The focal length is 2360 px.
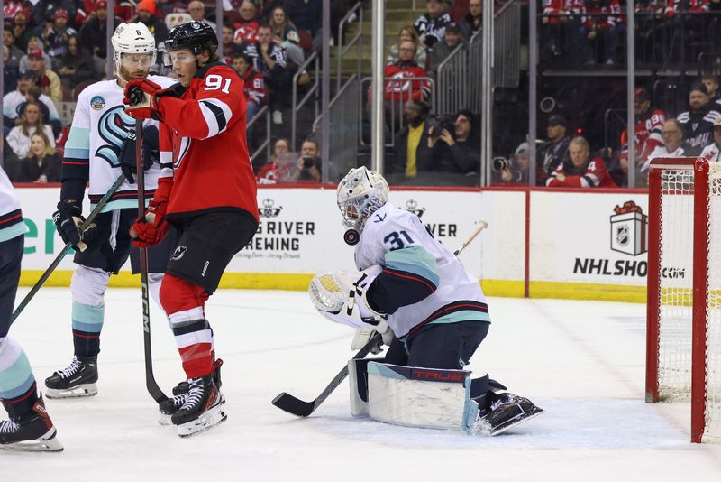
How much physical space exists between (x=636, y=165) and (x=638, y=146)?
15 centimetres

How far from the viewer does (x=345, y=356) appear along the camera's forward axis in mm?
10242

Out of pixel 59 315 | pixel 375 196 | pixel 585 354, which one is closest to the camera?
pixel 375 196

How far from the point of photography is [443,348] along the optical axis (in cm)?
688

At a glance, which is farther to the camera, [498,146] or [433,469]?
[498,146]

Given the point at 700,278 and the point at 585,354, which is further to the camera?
the point at 585,354

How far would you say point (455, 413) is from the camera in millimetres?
6773

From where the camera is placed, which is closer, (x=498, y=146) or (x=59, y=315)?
(x=59, y=315)

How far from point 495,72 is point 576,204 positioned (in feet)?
4.37

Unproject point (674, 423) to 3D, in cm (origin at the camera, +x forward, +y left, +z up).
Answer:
(718, -96, -56)

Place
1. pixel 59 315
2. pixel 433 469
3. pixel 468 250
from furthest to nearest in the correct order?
pixel 468 250, pixel 59 315, pixel 433 469

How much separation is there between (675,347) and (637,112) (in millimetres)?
6805

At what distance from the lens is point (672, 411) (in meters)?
7.60

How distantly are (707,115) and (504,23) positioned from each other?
166 centimetres

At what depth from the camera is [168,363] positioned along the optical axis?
9656 mm

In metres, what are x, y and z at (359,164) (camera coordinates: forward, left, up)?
(16.33, 0.01, 0.53)

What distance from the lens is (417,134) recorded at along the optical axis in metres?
16.4

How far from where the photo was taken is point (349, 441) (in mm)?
6598

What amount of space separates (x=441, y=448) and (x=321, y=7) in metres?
10.6

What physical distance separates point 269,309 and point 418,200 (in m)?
2.03

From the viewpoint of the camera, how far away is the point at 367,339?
756 cm

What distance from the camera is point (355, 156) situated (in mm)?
16359

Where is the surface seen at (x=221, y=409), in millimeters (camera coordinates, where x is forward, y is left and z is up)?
(7082, 418, -504)
